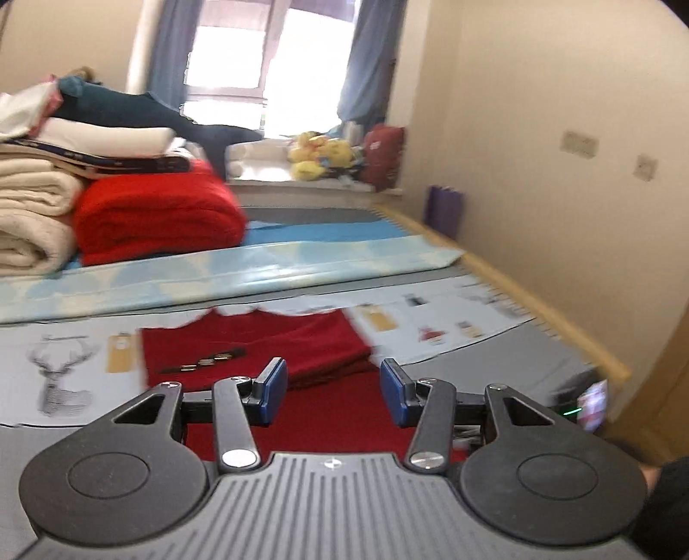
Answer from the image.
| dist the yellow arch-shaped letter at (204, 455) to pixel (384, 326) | Not in this picture. |
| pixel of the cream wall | (538, 151) |
